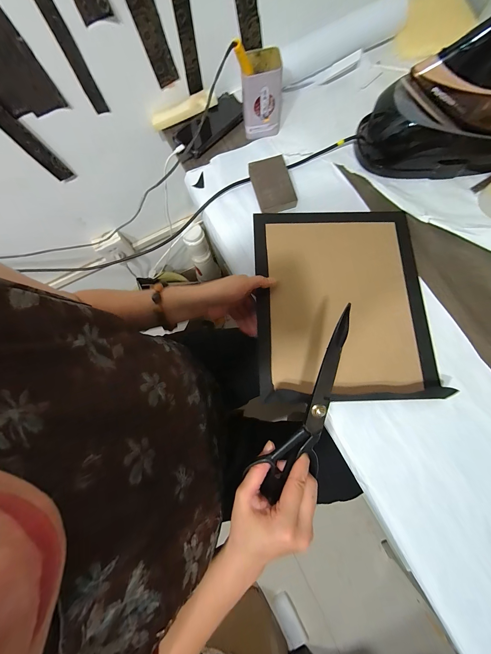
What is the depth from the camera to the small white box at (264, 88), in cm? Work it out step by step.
Edges: (260, 48), (264, 137)
Actual size across the line of sight: about 17.6 cm
Apparent size = sqrt((264 - 260)^2 + (137 - 48)^2) = 89 px
Focal length: about 250 px
Depth = focal length * actual size / apparent size = 250 * 17.6 / 89 = 49.4 cm
